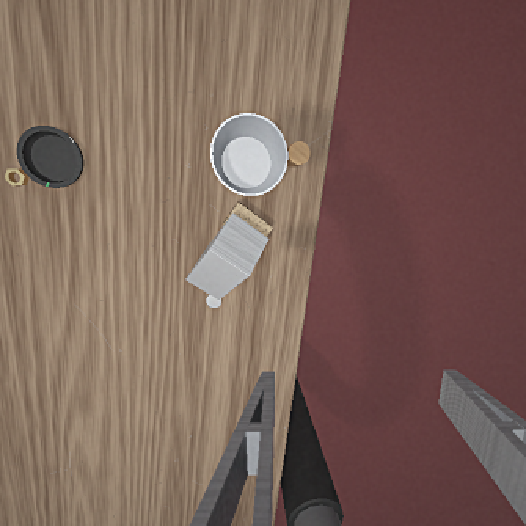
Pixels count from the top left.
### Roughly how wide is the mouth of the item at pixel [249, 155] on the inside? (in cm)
6cm

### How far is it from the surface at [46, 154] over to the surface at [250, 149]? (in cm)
21cm

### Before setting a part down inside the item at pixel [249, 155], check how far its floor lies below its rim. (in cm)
8cm

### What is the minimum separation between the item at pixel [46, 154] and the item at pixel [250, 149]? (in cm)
13cm

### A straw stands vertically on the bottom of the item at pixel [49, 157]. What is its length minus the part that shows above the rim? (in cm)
1cm

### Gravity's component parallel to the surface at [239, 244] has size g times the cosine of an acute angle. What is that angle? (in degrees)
49 deg

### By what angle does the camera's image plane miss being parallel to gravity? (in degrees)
76 deg

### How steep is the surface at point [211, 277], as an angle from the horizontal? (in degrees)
49 deg

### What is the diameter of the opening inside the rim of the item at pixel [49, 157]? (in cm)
5cm

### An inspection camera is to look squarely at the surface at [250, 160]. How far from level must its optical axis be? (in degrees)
90 deg

